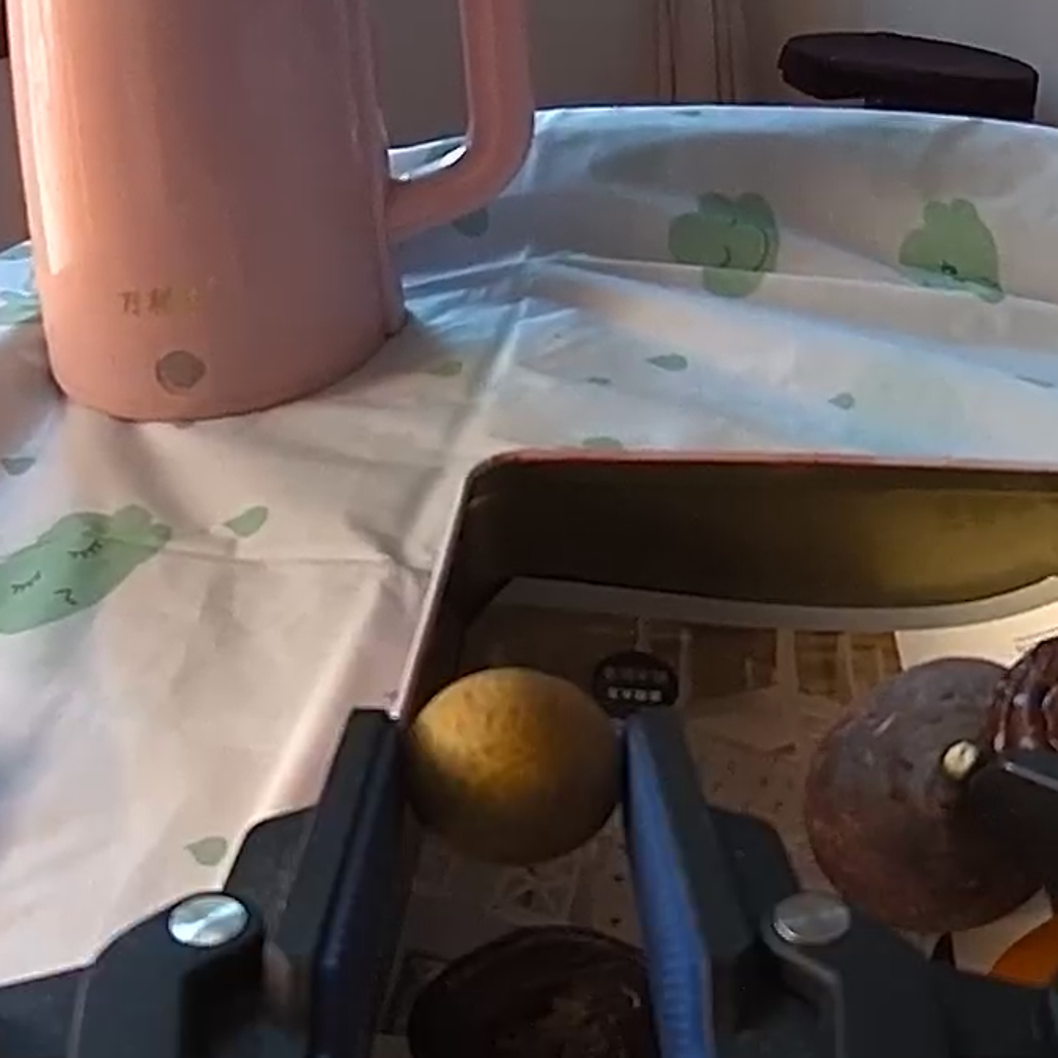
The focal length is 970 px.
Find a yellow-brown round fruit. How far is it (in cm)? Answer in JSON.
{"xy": [515, 770], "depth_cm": 10.8}
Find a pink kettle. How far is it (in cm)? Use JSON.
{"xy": [218, 210], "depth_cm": 29.0}
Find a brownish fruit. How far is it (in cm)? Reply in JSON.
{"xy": [899, 843], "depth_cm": 13.2}
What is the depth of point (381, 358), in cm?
34.8
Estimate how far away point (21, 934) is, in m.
0.16
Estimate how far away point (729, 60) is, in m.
2.15
